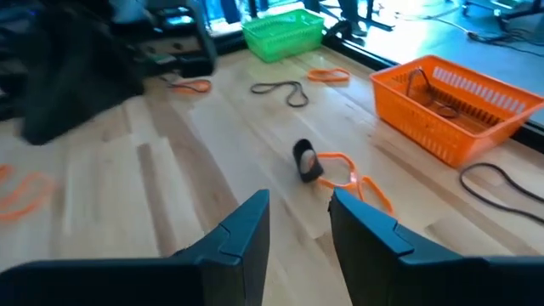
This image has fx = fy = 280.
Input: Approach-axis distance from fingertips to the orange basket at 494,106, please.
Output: About 230 mm along the axis.
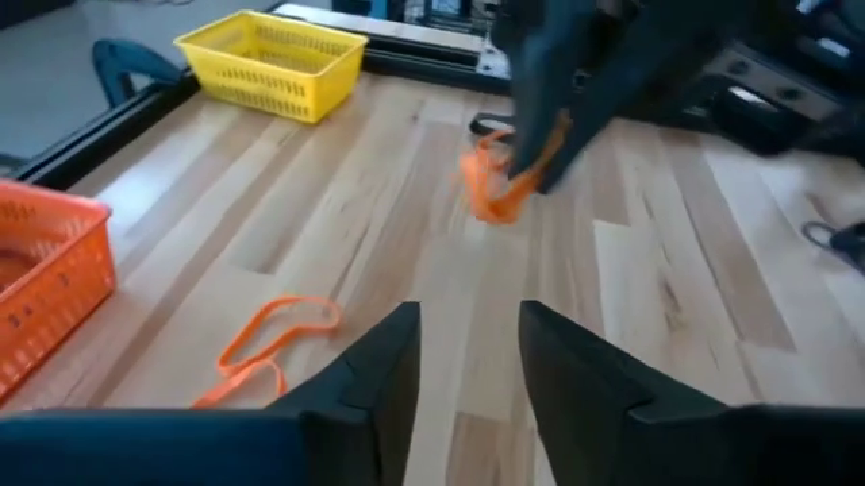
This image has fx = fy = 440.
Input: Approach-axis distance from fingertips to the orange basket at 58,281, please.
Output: About 107 mm along the axis.
